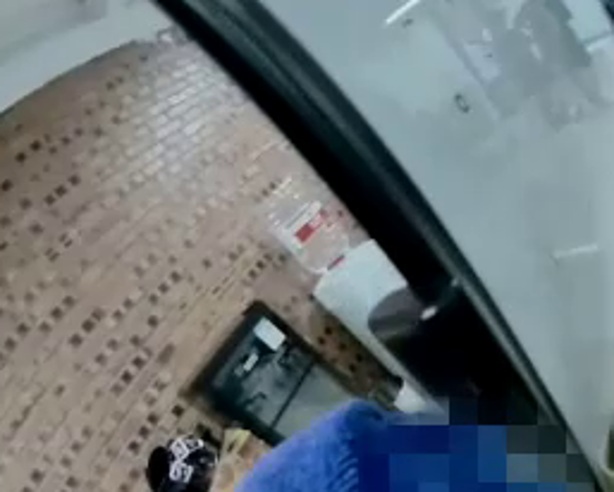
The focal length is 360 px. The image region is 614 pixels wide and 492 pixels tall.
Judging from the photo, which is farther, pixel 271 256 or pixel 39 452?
pixel 271 256

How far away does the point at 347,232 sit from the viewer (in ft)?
5.38

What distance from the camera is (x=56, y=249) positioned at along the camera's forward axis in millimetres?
1326

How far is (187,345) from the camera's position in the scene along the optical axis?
4.640ft

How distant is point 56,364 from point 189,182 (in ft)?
3.17

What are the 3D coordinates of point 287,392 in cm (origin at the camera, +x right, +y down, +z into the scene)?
(-7.1, 45.7, 108.9)

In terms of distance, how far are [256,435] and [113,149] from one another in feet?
4.54

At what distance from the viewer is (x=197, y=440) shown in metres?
1.06

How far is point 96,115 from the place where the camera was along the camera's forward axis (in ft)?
5.46

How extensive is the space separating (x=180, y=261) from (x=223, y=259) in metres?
0.19

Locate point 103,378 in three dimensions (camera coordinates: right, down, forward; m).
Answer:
(-0.758, 0.425, 1.204)

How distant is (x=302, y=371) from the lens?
45.21 inches

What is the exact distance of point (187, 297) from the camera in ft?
4.94

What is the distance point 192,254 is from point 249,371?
27.90 inches

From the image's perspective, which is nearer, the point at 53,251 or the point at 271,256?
the point at 53,251

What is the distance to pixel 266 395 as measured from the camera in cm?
105.9

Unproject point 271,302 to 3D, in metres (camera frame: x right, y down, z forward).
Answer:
(-0.168, 0.251, 1.687)

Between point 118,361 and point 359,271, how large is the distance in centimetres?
99.4

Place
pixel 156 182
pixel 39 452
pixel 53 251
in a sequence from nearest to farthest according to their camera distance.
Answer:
pixel 39 452
pixel 53 251
pixel 156 182

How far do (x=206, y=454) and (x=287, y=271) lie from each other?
0.98m

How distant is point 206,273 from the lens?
1598 mm

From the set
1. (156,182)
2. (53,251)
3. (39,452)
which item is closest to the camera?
(39,452)
